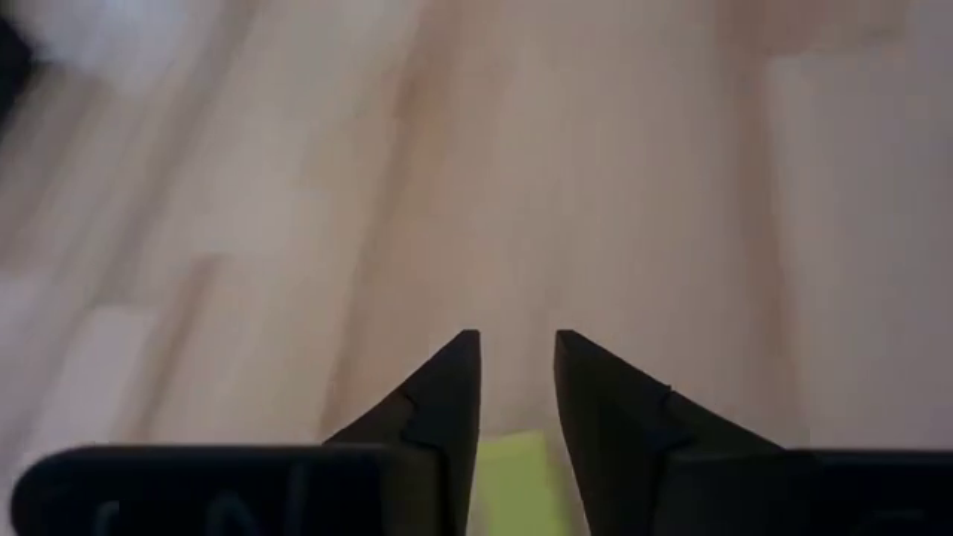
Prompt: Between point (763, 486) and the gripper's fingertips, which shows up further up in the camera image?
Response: The gripper's fingertips.

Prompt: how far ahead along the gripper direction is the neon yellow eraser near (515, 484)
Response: 1.3 centimeters.

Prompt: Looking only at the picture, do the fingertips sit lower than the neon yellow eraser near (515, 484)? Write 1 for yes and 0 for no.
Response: 0.

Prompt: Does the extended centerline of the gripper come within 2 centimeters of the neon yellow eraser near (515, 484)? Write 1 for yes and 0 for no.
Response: 0

